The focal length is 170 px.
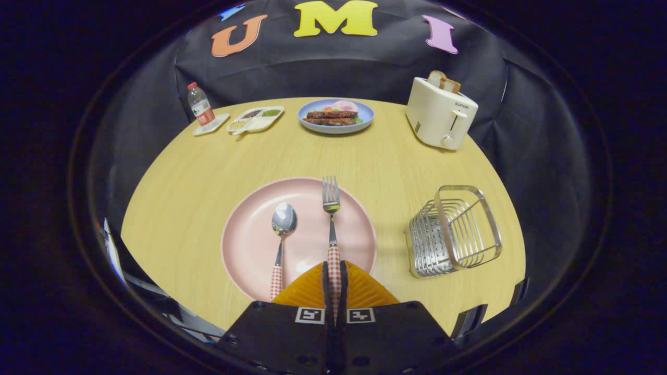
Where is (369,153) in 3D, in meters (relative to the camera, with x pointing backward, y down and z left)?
(-0.336, -0.088, -0.065)

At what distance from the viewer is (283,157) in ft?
1.048

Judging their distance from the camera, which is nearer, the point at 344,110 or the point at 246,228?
the point at 246,228

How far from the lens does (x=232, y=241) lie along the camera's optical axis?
181 mm

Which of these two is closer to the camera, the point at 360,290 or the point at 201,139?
the point at 360,290

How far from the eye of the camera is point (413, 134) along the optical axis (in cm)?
40.3

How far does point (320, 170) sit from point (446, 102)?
1.018 feet

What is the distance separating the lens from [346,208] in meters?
0.231

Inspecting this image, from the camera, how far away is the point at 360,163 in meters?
0.315

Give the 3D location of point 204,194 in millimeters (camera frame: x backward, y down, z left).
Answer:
(-249, 8, 262)

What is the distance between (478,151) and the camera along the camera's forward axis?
382 millimetres

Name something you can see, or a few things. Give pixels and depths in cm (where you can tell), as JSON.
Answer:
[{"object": "divided snack tray", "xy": [256, 119], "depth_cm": 39.8}, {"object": "fork", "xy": [332, 224]}, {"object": "toaster", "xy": [441, 111], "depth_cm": 26.8}, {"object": "desk", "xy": [198, 172], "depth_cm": 28.6}, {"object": "water bottle", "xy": [200, 107]}, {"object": "wire cutlery holder", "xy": [454, 232]}]

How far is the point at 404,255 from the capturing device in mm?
197

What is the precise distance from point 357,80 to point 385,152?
48.8 cm

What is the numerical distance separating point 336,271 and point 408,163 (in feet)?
0.940

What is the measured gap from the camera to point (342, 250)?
0.197 m

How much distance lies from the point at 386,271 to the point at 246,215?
208 mm

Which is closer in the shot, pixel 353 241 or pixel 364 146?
pixel 353 241
